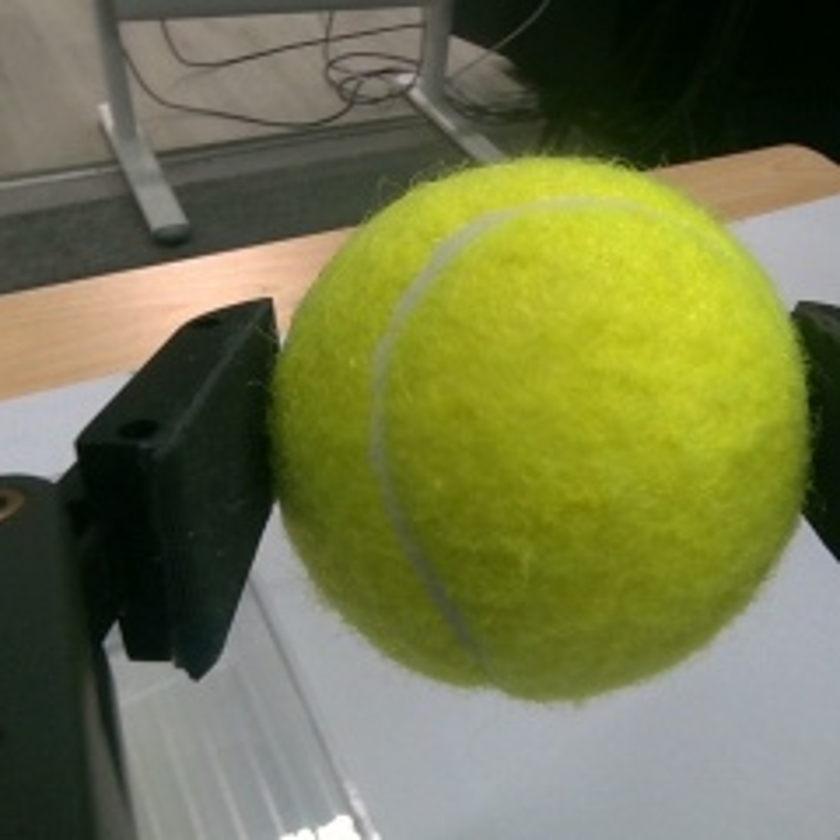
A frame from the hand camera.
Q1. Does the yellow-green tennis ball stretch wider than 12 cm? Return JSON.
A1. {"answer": false}

